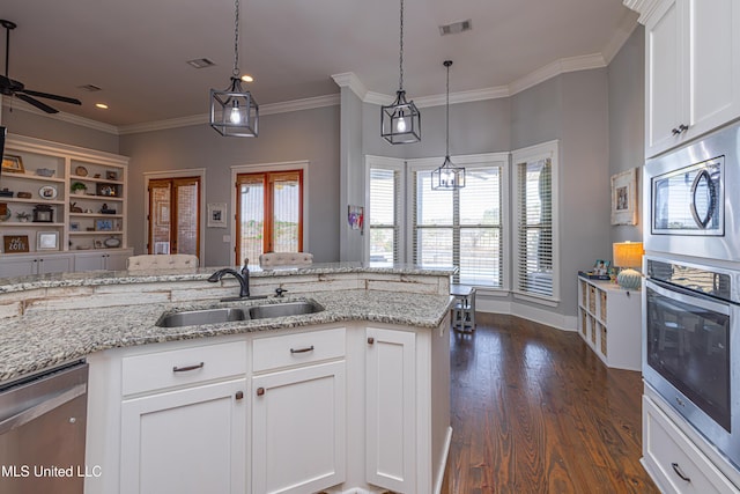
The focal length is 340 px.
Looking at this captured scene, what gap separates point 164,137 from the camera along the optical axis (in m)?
6.30

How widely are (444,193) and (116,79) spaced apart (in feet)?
16.3

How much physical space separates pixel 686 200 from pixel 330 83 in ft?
14.7

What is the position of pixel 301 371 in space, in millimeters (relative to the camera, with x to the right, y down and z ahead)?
(-305, 553, 1521)

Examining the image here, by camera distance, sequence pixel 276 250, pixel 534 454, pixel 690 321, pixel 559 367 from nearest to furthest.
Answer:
1. pixel 690 321
2. pixel 534 454
3. pixel 559 367
4. pixel 276 250

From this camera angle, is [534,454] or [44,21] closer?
[534,454]

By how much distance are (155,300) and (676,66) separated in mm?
2723

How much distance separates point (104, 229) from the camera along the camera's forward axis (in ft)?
20.4

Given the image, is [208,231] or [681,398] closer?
[681,398]

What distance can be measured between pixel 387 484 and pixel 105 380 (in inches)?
48.7

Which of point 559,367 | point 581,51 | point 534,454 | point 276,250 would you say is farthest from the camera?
point 276,250

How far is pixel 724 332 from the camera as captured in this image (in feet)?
3.79

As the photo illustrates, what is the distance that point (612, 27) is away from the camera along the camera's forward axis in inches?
141

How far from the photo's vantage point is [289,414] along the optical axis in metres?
1.50

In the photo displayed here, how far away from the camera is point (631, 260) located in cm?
320

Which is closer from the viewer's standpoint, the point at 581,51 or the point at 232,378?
the point at 232,378

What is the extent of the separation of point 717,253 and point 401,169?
178 inches

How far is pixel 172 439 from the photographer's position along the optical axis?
1.33 meters

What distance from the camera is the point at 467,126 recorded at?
5273mm

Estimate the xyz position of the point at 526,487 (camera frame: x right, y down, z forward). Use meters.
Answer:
(0.78, 1.20, 1.71)

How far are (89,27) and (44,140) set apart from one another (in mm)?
2859

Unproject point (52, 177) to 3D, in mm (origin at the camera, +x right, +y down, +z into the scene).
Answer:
(-4940, -1080, 5340)

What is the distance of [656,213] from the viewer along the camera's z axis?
1.61m
